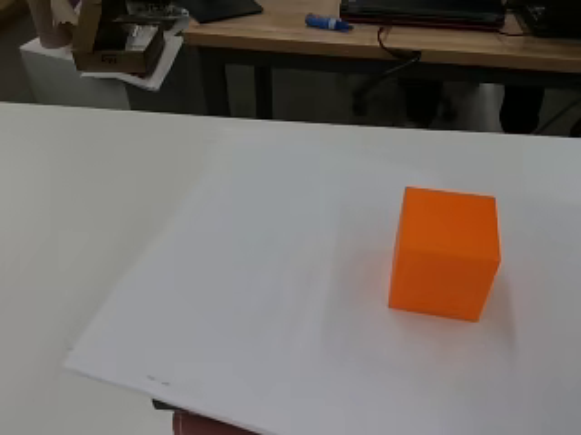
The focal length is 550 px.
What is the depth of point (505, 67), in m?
1.171
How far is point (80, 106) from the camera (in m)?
1.719
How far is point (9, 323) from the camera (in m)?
0.513
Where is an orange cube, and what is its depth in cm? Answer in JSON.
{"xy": [445, 252], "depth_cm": 28.3}
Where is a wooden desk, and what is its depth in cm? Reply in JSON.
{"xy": [298, 35], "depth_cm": 122.8}
